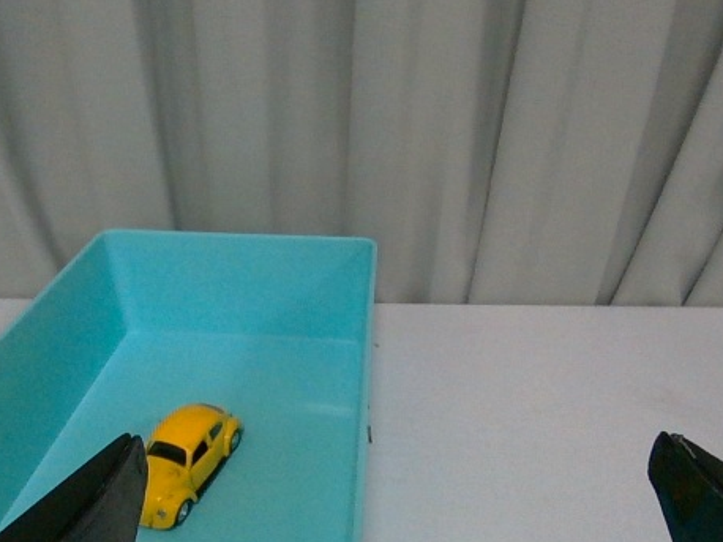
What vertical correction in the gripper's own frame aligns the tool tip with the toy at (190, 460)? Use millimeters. down: 203
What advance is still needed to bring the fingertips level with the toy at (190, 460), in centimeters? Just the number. 20.8
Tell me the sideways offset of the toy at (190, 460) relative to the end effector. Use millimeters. left: 95
